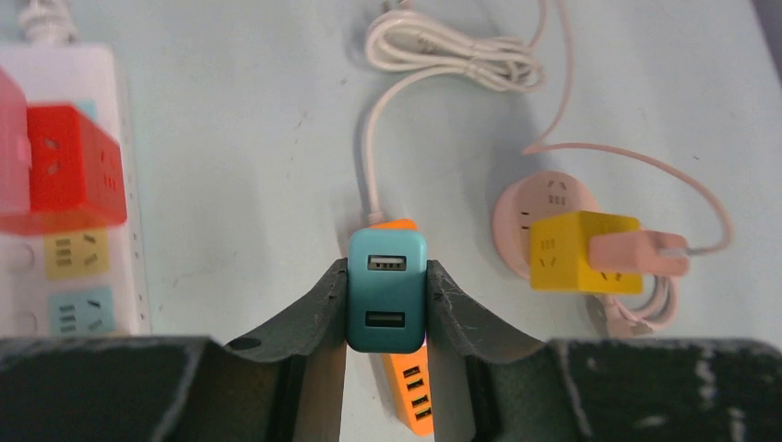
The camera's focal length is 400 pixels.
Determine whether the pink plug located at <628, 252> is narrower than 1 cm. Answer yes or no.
no

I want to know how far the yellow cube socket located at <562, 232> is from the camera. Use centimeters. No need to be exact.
Along the camera's viewing axis, the yellow cube socket located at <562, 232> is 30 cm out.

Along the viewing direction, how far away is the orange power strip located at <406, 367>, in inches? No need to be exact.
From where the picture was taken, the orange power strip located at <406, 367> is about 11 in away.

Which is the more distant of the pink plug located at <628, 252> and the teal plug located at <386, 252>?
Of the pink plug located at <628, 252> and the teal plug located at <386, 252>, the one farther from the camera is the pink plug.

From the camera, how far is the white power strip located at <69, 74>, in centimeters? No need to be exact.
Relative to the camera, the white power strip located at <69, 74> sits at a depth of 27 cm.

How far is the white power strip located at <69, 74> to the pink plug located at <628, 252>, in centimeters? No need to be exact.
The Euclidean distance from the white power strip located at <69, 74> to the pink plug located at <628, 252> measures 39 cm.

